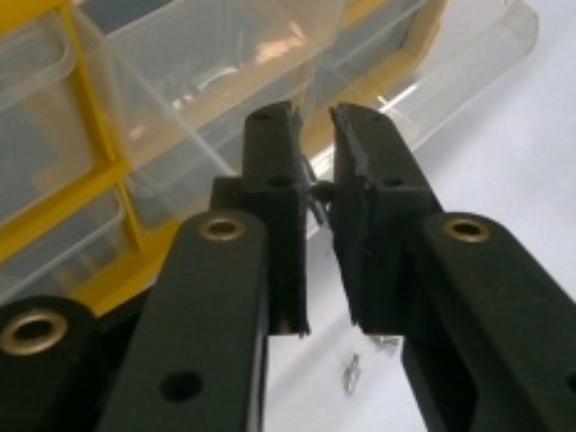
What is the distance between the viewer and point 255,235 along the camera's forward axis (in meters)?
0.082

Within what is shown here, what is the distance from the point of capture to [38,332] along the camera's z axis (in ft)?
0.221

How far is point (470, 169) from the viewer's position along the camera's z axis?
38.6 centimetres

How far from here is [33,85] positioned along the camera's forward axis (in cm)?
14.6

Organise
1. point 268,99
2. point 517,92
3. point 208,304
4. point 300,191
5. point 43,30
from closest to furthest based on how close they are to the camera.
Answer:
point 208,304 < point 300,191 < point 43,30 < point 268,99 < point 517,92

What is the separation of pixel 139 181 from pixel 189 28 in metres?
0.078

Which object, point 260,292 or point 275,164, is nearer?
point 260,292

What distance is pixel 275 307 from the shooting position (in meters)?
0.094

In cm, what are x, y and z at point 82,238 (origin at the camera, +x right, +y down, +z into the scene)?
(-8.8, 0.9, 22.8)

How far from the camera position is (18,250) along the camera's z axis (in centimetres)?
20.6

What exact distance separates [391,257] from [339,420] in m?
0.231

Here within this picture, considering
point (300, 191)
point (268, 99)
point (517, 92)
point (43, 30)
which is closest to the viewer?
point (300, 191)

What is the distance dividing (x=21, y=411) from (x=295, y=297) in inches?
1.94

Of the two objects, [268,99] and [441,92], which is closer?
[441,92]

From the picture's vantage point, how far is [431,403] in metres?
0.081

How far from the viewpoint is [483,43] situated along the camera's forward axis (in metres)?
0.165

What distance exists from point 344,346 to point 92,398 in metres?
0.264

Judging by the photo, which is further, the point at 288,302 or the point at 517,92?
the point at 517,92

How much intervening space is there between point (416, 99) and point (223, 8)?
7.6 cm

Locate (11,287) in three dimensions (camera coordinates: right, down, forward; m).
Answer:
(-0.112, 0.029, 0.215)

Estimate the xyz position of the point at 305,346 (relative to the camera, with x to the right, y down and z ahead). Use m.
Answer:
(0.010, 0.076, 0.314)

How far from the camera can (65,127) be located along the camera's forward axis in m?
0.186

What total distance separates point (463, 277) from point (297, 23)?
0.175 meters
